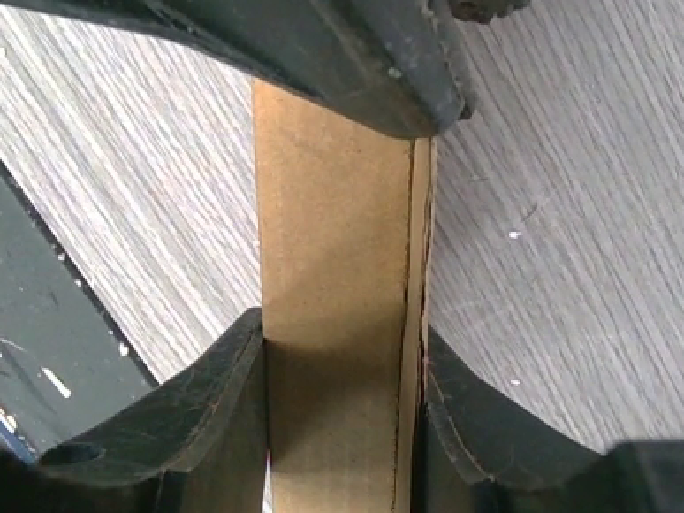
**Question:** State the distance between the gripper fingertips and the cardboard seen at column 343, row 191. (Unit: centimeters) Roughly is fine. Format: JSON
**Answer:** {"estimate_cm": 5}

